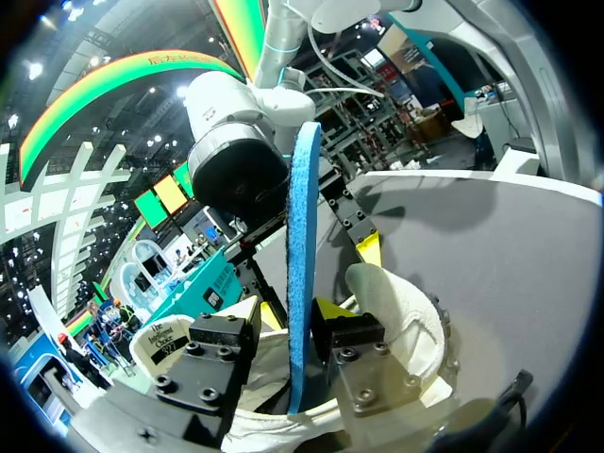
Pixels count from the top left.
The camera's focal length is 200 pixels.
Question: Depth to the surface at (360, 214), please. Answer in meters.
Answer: Relative to the camera, the surface at (360, 214) sits at a depth of 0.150 m.

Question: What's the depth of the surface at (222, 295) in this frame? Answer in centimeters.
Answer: The camera sees the surface at (222, 295) at a depth of 49.5 cm.

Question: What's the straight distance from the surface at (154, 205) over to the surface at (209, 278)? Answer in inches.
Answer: The straight-line distance between the surface at (154, 205) and the surface at (209, 278) is 283.9 in.

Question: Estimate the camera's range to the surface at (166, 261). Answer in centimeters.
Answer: Relative to the camera, the surface at (166, 261) sits at a depth of 528.8 cm.

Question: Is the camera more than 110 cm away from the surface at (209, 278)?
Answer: No.

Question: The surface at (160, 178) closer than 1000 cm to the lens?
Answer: Yes.

